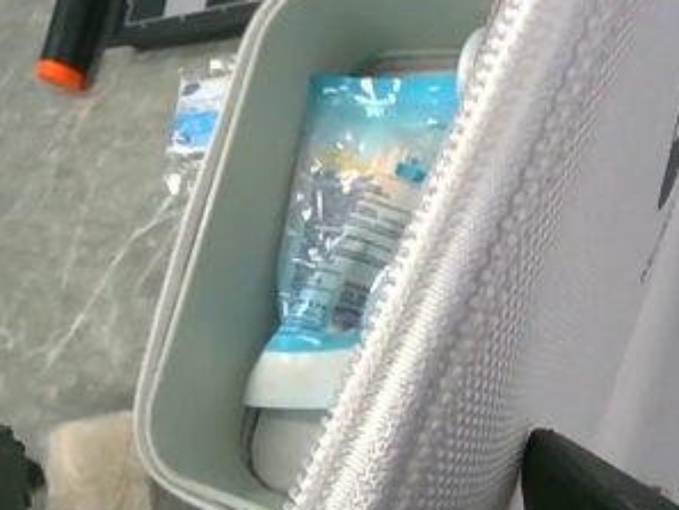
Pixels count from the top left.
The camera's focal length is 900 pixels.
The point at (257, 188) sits 45.3 centimeters from the camera.
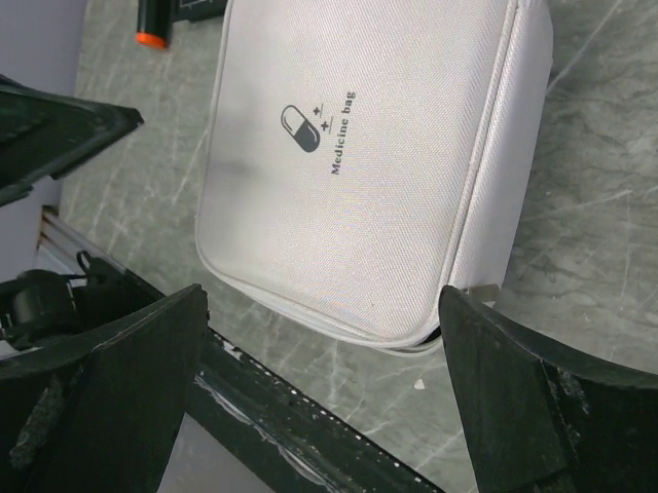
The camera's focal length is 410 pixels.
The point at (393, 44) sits 23.6 centimeters from the camera.
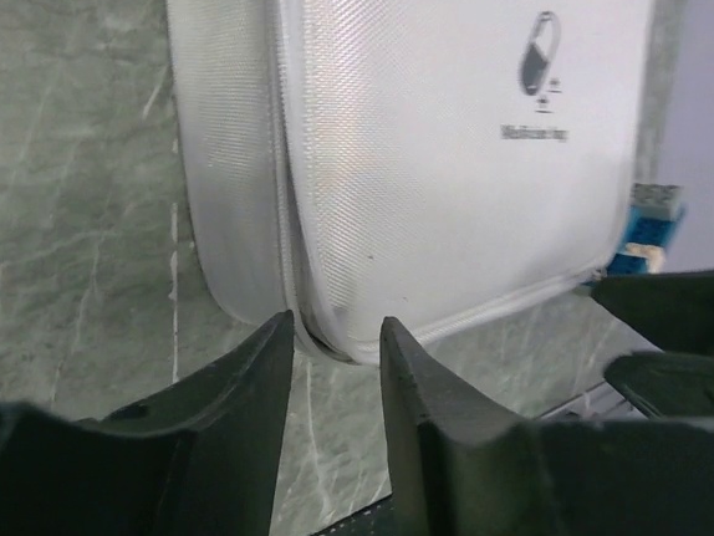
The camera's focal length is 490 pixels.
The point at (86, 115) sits 18.9 centimeters from the camera.
